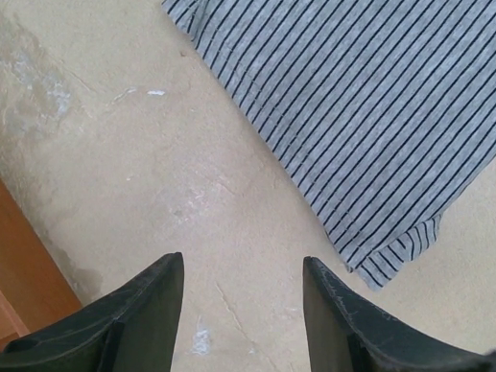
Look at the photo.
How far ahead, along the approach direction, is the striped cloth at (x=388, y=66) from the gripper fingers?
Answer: 122 mm in the pointing direction.
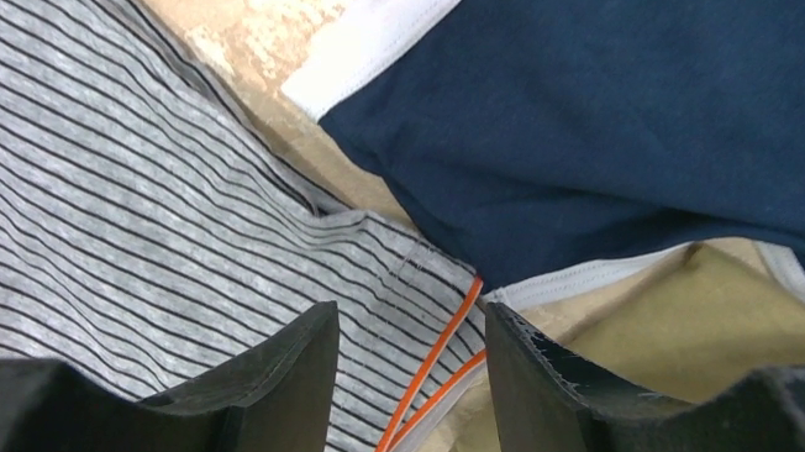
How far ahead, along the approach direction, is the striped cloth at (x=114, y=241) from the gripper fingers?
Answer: 36 mm in the pointing direction.
